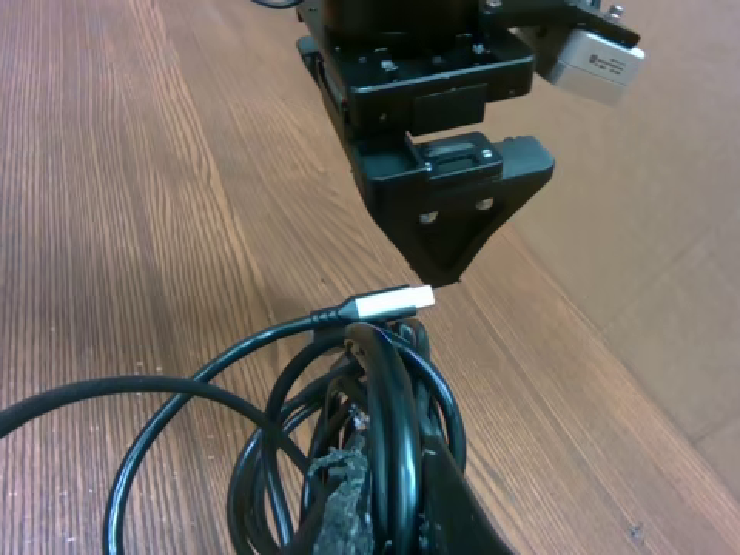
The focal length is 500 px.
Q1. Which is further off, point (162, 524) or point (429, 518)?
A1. Of the pair point (162, 524) and point (429, 518), the one farther out is point (162, 524).

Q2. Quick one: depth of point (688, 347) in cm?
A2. Point (688, 347) is at a depth of 47.7 cm.

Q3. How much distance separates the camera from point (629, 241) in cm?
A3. The depth of point (629, 241) is 53.0 cm.

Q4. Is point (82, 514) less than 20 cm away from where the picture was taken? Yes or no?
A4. no

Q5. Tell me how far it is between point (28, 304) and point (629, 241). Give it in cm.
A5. As the crow flies, point (28, 304) to point (629, 241) is 53.7 cm.

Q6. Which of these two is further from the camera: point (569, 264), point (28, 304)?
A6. Seen from the camera, of point (569, 264) and point (28, 304) the further one is point (569, 264).

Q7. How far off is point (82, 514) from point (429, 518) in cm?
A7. The real-world distance between point (429, 518) and point (82, 514) is approximately 24.3 cm.

